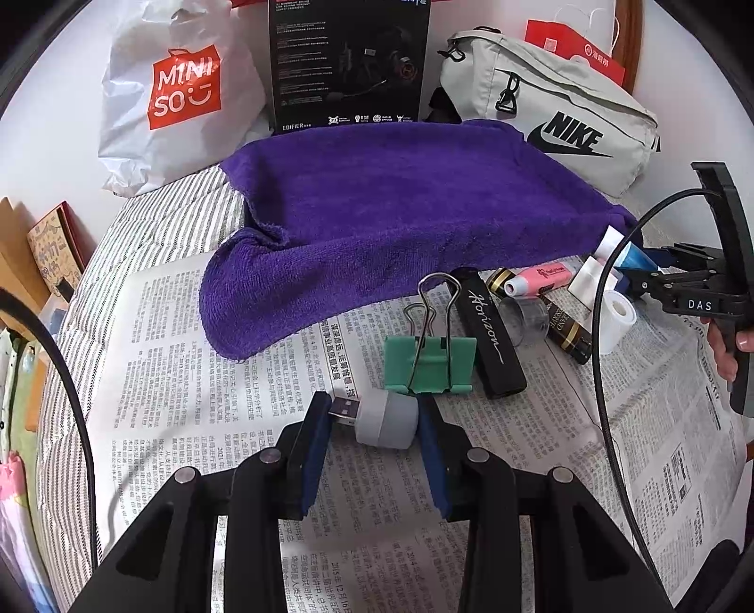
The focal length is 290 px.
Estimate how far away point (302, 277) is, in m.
0.131
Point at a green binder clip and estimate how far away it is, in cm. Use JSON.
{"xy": [427, 366], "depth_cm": 12.2}
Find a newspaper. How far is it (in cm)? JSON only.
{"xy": [198, 377], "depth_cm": 12.8}
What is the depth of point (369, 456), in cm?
11.1
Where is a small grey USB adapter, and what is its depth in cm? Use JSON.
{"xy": [384, 420], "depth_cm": 10.3}
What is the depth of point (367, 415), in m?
0.104
